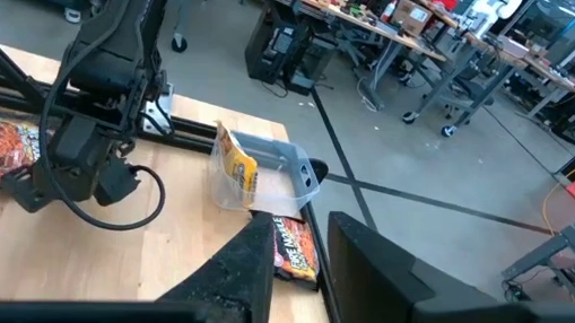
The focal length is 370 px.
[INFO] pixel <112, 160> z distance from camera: 0.5m.
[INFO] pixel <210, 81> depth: 2.6m.
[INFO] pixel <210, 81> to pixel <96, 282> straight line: 2.3m.
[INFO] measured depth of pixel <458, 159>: 3.7m.
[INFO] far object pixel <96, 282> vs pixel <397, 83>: Pixel <397, 83>.
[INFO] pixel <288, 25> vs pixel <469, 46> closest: Pixel <288, 25>.
